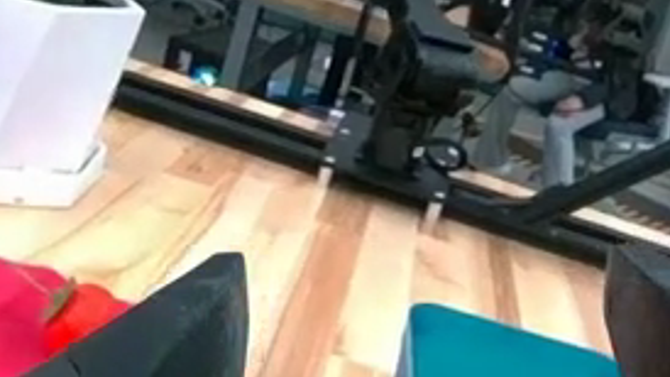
How far back from the lens is the surface at 275,358? Answer in millimetres. Leave out the unit.
468
What distance separates the surface at 649,324 from the surface at 275,358? Answer in millimetres. Leave out the unit.
391
what is distance of the surface at 101,197 to the camera
Answer in millimetres. Leave out the unit.
593
Compute the depth of the surface at 649,324 in camera coordinates. Answer in millimetres. Leave out the unit.
93
Please tell me the depth of the surface at 233,356 as seen from the camera. Answer in millimetres. Leave out the unit.
97
Farther one, the surface at 1,353 or the surface at 218,292?
surface at 1,353
What distance separates the surface at 316,361 from the camera? Answer in millimetres. Leave out the unit.
482
How long would a straight line from the surface at 1,353 to the surface at 101,197 be? Answer in millimetres. Leave out the unit.
214
